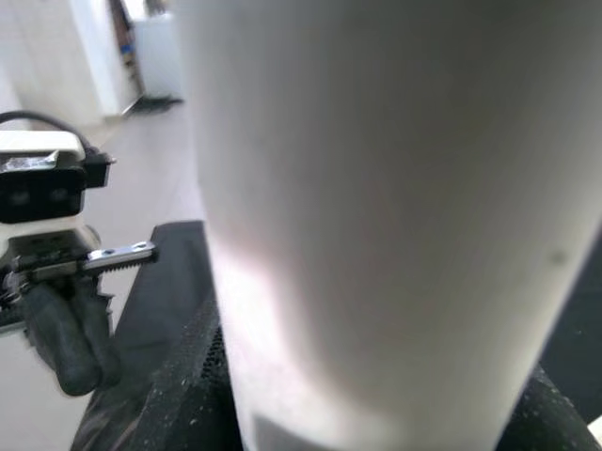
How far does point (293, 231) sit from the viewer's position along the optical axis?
4.6 cm

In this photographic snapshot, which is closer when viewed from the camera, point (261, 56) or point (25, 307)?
point (261, 56)

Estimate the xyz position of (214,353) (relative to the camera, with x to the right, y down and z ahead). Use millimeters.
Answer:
(-15, 23, 67)

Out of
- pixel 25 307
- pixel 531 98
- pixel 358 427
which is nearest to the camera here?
pixel 531 98

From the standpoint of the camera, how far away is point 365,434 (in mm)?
58

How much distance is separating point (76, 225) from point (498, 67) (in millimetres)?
266

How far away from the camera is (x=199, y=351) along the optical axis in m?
0.067

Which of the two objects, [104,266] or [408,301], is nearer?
[408,301]

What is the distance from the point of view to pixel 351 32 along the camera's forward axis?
0.120ft

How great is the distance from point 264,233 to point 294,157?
11mm

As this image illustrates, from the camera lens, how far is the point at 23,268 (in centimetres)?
21.0

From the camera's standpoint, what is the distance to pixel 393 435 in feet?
0.190

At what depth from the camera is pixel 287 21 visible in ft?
0.123

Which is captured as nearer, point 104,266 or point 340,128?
point 340,128

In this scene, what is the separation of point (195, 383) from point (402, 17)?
2.36 inches

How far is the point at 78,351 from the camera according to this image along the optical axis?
18.7 cm

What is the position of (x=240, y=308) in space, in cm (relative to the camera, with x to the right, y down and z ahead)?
(-0.9, 1.3, 5.7)

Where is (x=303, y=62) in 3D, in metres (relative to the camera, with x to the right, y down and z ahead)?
(0.000, -0.016, 0.038)

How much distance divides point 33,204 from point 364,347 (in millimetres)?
240

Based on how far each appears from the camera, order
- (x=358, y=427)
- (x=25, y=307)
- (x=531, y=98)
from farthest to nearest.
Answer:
(x=25, y=307), (x=358, y=427), (x=531, y=98)

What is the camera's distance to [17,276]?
210 mm

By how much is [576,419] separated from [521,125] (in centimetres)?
5.5
